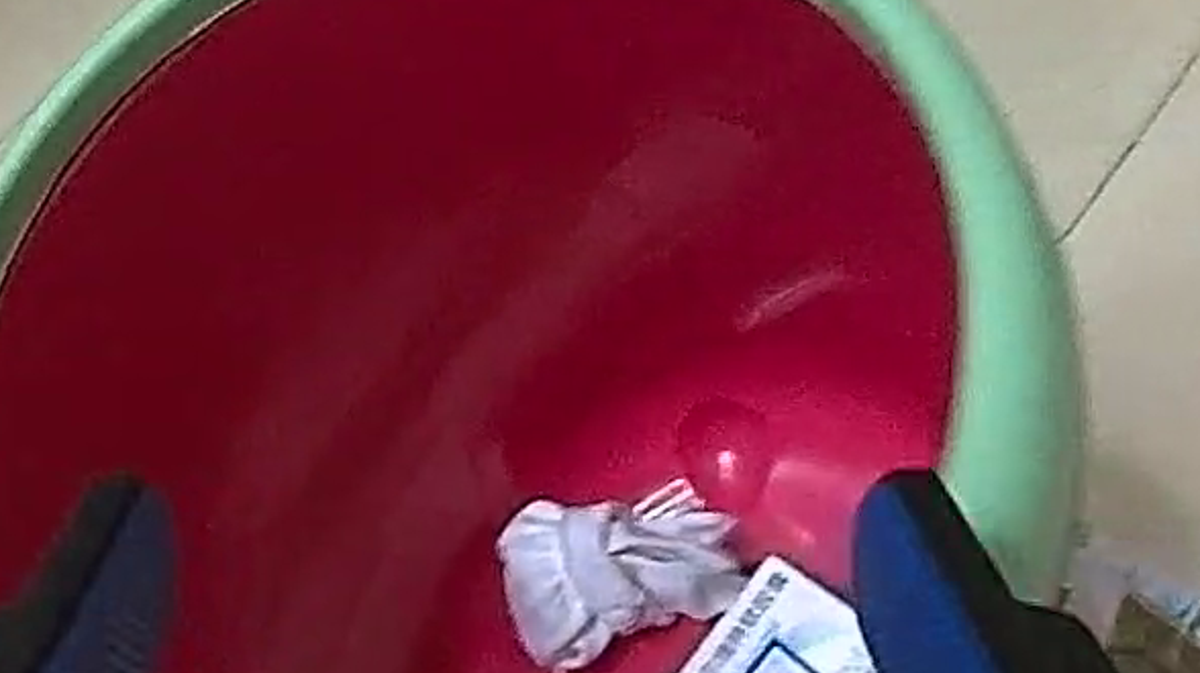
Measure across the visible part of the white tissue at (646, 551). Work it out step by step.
Actual size ≈ 8.1 cm
Edge pixels: (507, 606), (730, 518)
Size in pixels = sqrt((730 - 507)^2 + (606 - 518)^2) = 240 px
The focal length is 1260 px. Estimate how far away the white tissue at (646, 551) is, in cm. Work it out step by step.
Distance = focal length * actual size / size in pixels = 1260 * 8.1 / 240 = 42.5 cm
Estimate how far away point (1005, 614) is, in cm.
9.0
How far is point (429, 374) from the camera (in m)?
0.384
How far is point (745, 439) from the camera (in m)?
0.421
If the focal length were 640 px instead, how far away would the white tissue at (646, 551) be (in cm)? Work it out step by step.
Distance = focal length * actual size / size in pixels = 640 * 8.1 / 240 = 21.6 cm
